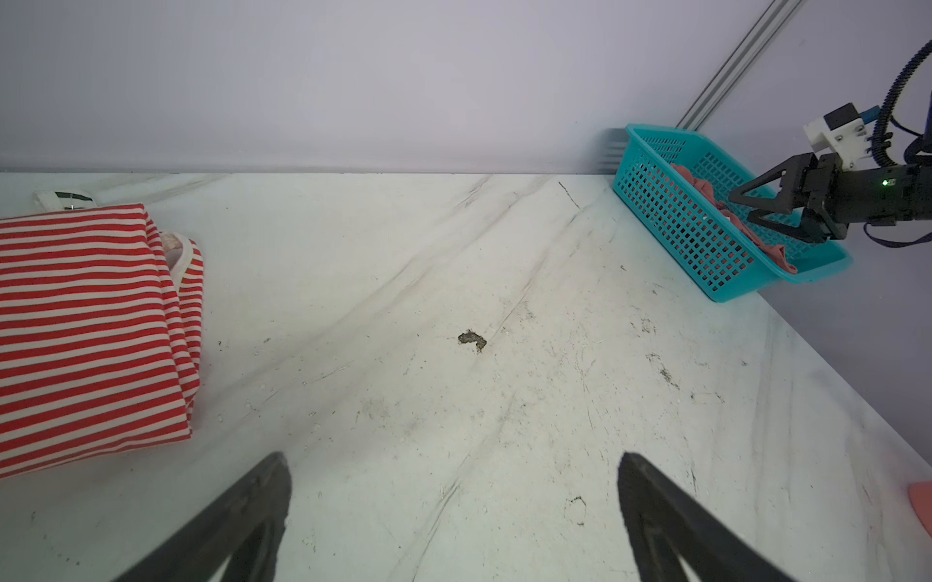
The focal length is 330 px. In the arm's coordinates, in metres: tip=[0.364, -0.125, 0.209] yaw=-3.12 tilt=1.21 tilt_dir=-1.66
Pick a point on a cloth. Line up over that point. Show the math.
Cloth: at (98, 312)
Spot straight below the gripper: (381, 551)
Offset right in the image ≈ -0.210 m
Offset up in the image ≈ 0.112 m
Image right, in the arm's axes = (cos(yaw), sin(yaw)) = (cos(-3.12), sin(-3.12)) = (-1.000, -0.022)
Image up, in the arm's axes = (-sin(yaw), cos(yaw)) = (0.022, -1.000)
Move = offset right × image right + offset up × image up = -0.210 × (-1.000, -0.022) + 0.112 × (0.022, -1.000) = (0.212, -0.107) m
Target = tip + move = (0.364, -0.125) + (0.212, -0.107) = (0.576, -0.232) m
Length of the move = √(0.212² + (-0.107)²) = 0.237 m
Lined up before the move (within 0.02 m)? 0.237 ≥ 0.02, so no
